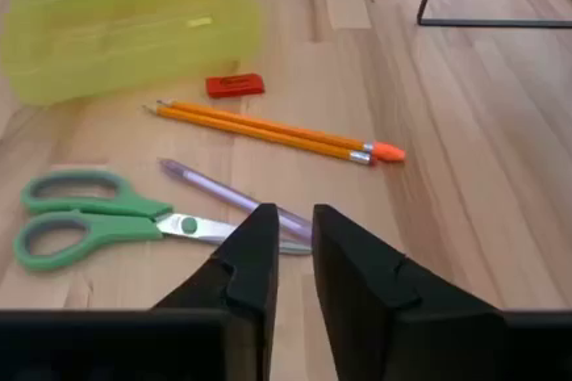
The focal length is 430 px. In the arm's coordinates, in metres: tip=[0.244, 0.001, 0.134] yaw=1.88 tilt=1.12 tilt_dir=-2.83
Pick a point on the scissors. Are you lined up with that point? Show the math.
Scissors: at (104, 217)
Where the gripper would land if lowered straight down: below the picture
Gap right in the picture ≈ -0.107 m
Gap up in the picture ≈ 0.091 m
Picture right, in the arm's axes = (cos(yaw), sin(yaw)) = (cos(1.88), sin(1.88)) = (-0.304, 0.953)
Picture up, in the arm's axes = (-sin(yaw), cos(yaw)) = (-0.953, -0.304)
Move = gap right · picture right + gap up · picture up = -0.107 · (-0.304, 0.953) + 0.091 · (-0.953, -0.304) = (-0.054, -0.130) m
Goal = tip + move = (0.244, 0.001) + (-0.054, -0.130) = (0.190, -0.129) m
Length of the move = √((-0.054)² + (-0.130)²) = 0.141 m
Lined up (within 0.02 m)? 0.141 ≥ 0.02, so no
